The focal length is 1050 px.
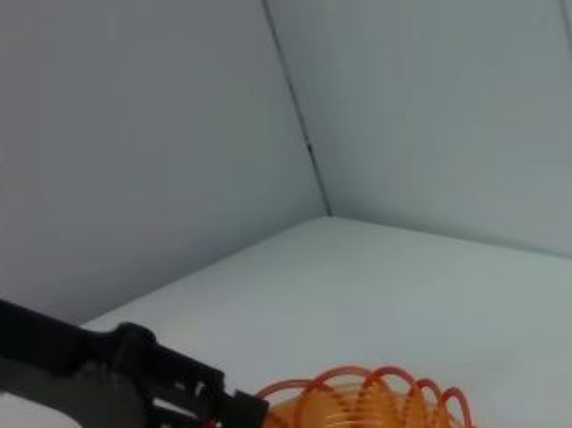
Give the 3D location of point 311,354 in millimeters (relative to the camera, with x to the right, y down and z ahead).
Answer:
(16, 90, 679)

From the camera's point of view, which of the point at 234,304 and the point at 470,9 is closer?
the point at 470,9

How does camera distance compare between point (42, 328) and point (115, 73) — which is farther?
point (115, 73)

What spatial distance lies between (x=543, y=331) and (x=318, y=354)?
0.15m

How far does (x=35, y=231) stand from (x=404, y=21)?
35.5 cm

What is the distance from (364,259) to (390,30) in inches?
7.13

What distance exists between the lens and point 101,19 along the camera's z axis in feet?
2.88

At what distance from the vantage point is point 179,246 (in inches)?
36.85

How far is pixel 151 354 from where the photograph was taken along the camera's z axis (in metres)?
0.46

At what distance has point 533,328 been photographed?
60.8 cm

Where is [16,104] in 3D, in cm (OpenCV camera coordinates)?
(-21.2, -8.8, 86.5)

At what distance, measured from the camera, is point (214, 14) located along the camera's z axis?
0.91 meters

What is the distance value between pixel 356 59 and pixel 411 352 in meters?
0.28

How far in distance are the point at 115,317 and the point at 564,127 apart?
1.390 ft

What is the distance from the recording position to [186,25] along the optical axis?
35.66 inches

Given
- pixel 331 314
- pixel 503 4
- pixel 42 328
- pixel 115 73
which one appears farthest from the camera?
pixel 115 73

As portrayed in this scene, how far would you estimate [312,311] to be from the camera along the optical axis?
29.55 inches

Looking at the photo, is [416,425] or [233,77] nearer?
[416,425]

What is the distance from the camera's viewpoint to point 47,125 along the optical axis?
877mm

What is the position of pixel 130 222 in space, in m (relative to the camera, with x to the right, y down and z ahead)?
(-0.131, 0.007, 0.916)

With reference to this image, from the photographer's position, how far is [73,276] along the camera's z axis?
0.91m

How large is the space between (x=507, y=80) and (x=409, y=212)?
20.7 centimetres

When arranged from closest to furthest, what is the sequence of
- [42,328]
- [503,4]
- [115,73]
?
[42,328]
[503,4]
[115,73]
